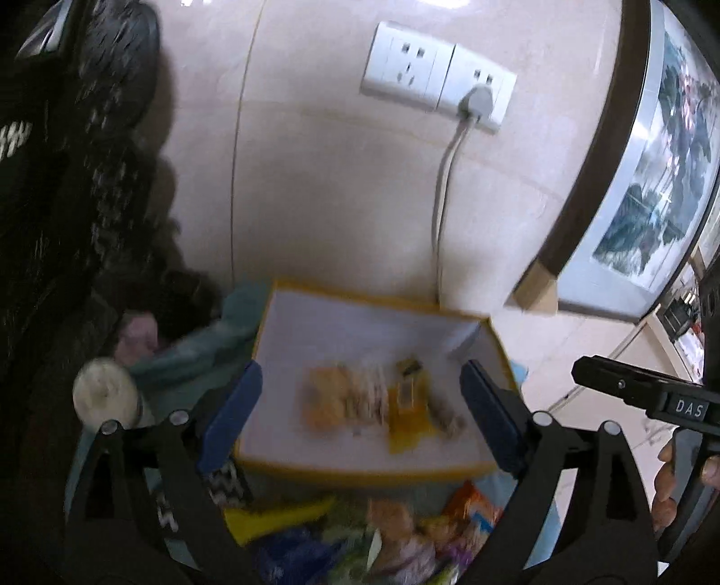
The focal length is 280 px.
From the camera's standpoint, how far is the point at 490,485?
0.946 ft

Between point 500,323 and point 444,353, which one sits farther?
point 500,323

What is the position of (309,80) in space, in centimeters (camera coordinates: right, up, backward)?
(-5.1, 21.6, -22.6)

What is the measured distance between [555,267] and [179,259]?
58.4cm

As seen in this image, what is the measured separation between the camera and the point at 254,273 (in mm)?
388

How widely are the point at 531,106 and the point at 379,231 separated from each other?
268mm

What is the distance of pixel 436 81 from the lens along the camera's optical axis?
0.741 feet

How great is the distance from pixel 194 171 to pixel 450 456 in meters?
0.502

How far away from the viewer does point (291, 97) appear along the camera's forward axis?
0.780 ft

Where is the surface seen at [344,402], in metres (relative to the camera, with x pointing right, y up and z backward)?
(-0.018, -0.149, -0.336)

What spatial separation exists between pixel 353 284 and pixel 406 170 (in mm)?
184

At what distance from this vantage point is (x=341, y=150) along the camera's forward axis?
0.283 m

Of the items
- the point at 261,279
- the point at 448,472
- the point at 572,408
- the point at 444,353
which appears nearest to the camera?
the point at 448,472

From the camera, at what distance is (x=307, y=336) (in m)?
0.400

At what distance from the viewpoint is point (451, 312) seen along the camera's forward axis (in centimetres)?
38.5

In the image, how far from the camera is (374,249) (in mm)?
373

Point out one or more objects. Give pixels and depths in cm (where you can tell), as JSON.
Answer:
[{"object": "brownish packet", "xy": [448, 419], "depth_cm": 34.9}, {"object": "orange packet", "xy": [326, 398], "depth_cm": 32.7}, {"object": "pale striped packet", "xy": [369, 394], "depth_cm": 34.6}, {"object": "tiled wall", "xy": [315, 203], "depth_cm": 32.4}, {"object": "yellow packet", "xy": [407, 412], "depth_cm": 33.5}, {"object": "yellow-rimmed box", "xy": [360, 470]}]

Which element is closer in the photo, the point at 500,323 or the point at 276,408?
the point at 276,408
